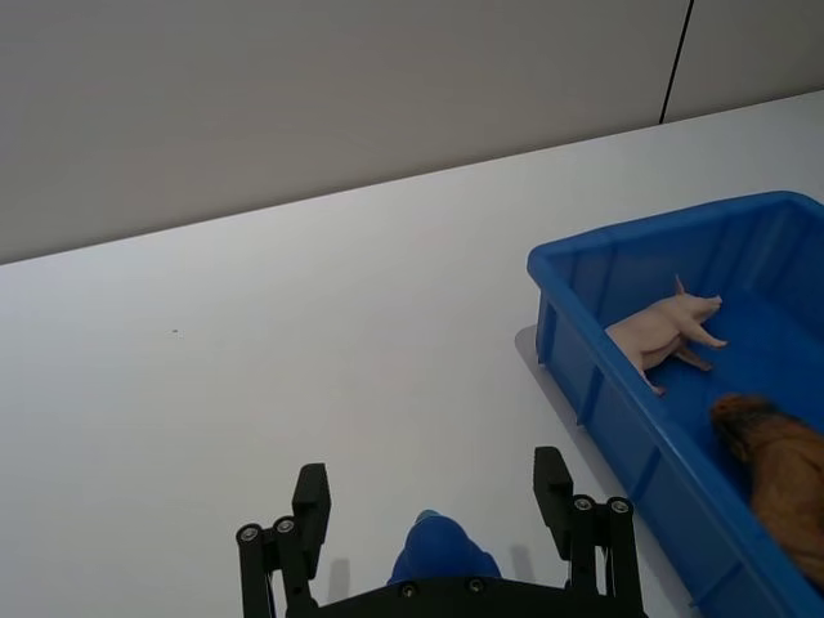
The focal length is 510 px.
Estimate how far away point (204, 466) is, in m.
0.26
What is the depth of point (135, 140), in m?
0.38
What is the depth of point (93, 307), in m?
0.34
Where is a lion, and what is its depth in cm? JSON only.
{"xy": [779, 477], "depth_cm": 21.1}
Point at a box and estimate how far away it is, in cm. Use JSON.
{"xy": [605, 386], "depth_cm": 23.3}
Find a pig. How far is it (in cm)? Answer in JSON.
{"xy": [664, 332], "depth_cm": 27.5}
